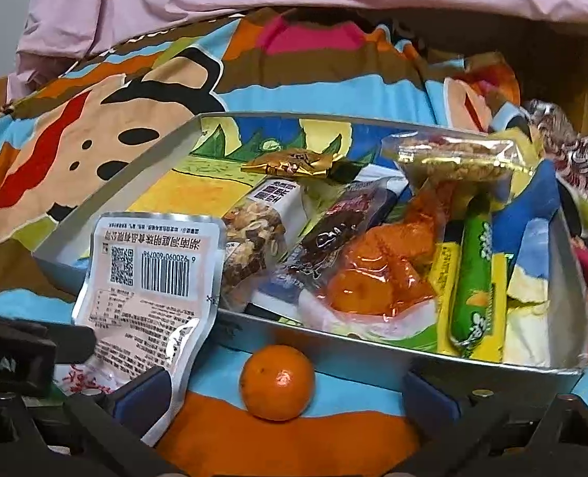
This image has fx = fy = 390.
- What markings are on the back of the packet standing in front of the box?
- It has a QR code, a barcode and printed Chinese text.
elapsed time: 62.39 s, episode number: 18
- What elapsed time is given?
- The elapsed time is 62.39 s.
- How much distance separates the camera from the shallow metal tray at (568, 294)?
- About 16.2 centimetres
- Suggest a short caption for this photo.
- A box of assorted wrapped snacks sits on a colorful blanket.
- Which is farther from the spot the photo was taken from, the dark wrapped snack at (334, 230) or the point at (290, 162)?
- The point at (290, 162)
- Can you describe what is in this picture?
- A shallow box holding various packaged snacks rests on a patterned blanket, with an orange fruit and a silvery-white packet in front of it and parts of a gripper at the bottom edge.
